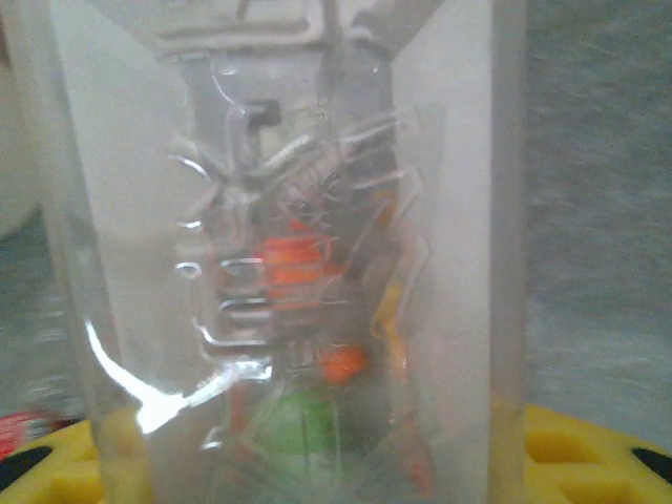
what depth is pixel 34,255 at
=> Maybe 487 mm.
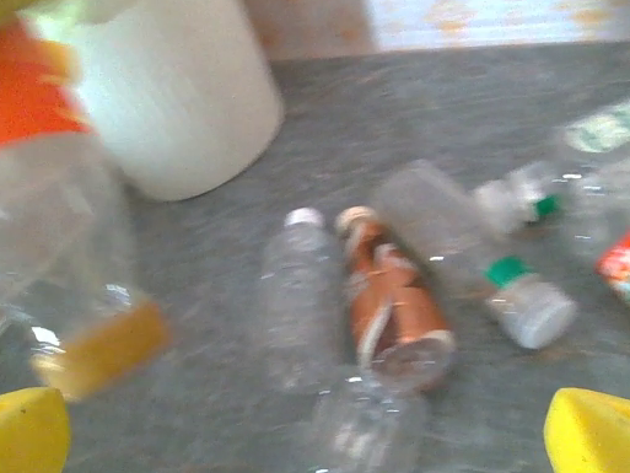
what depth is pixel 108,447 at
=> Maybe 389 mm.
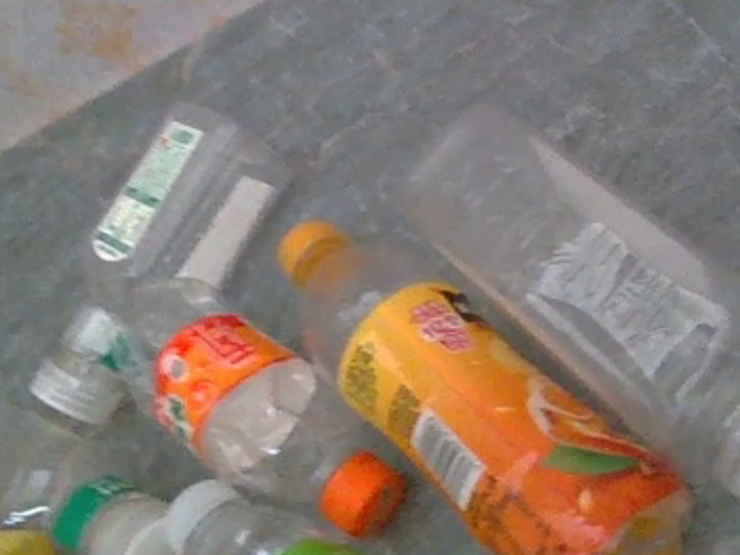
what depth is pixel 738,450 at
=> Maybe 226 mm.
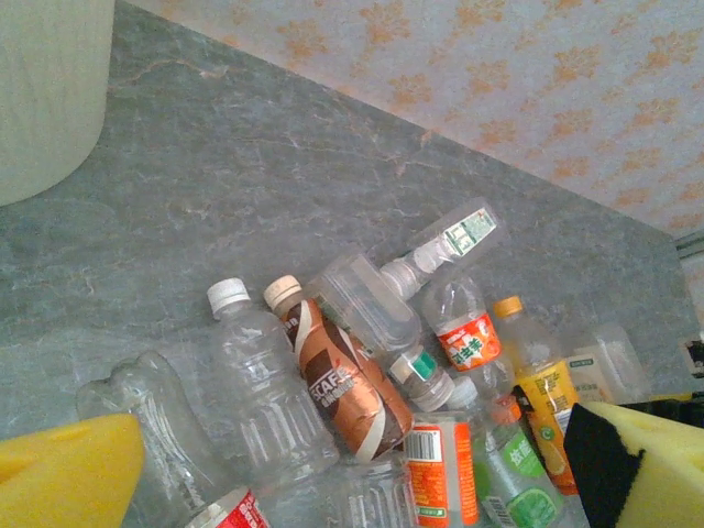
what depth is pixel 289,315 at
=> Maybe 362 mm.
